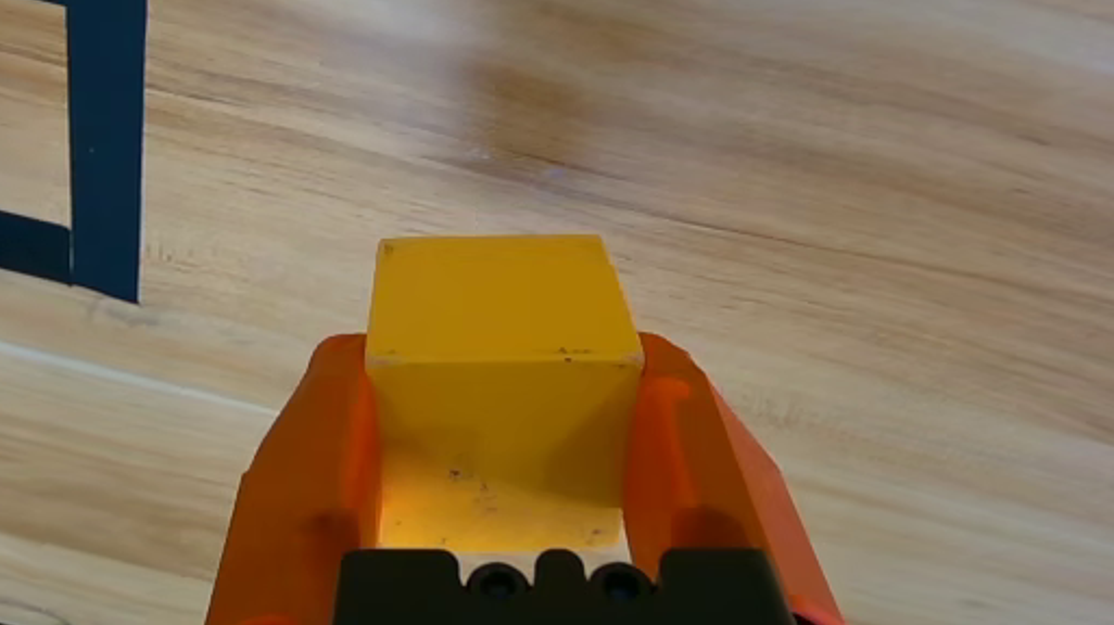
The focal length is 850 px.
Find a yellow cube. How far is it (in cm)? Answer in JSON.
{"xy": [502, 348], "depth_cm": 12.8}
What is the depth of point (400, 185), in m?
0.22
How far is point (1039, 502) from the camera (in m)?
0.25
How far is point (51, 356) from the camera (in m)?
0.27
